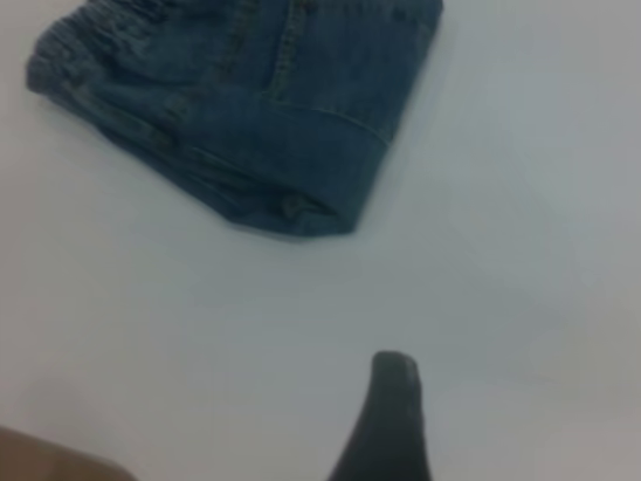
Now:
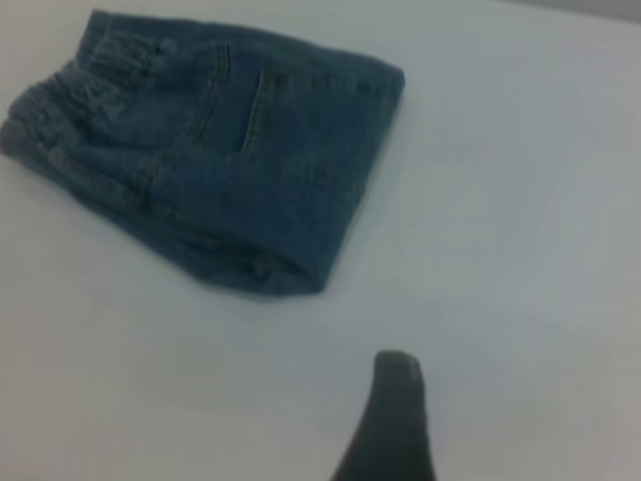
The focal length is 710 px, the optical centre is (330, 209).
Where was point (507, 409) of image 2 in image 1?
[539, 354]
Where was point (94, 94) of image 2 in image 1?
[119, 27]
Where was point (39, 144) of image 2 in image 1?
[65, 82]
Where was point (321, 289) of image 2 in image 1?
[350, 230]
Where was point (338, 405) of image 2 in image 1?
[368, 348]
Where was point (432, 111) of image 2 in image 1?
[472, 39]
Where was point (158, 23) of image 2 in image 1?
out of view
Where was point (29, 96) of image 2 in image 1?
[54, 32]
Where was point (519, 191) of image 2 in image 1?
[562, 126]
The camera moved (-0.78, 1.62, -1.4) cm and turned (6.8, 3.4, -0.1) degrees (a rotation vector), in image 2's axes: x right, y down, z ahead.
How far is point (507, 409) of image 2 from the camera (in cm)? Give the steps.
Same point in image 1: (539, 354)
Lens distortion: small
Without the rotation = (539, 354) rotated by (-6.8, -3.4, 0.1) degrees = (499, 442)
Shift in y = 442 - 409 = 33 px
Pixels from centre = 442 - 209 = 233 px
Depth = (focal length × move down - pixels from centre × move ahead) / shift = (710 × 1.62 - 233 × (-1.4)) / 33 = (1150.2 - (-326.2)) / 33 = 1476.4 / 33 = 44.7 cm
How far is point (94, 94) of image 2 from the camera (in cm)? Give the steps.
Same point in image 1: (119, 27)
Lens distortion: small
Without the rotation = (119, 27) rotated by (-6.8, -3.4, 0.1) degrees = (78, 112)
Shift in y = 112 - 94 = 18 px
Pixels from centre = 112 - 209 = -97 px
Depth = (focal length × move down - pixels from centre × move ahead) / shift = (710 × 1.62 - (-97) × (-1.4)) / 18 = (1150.2 - 135.8) / 18 = 1014.4 / 18 = 56.4 cm
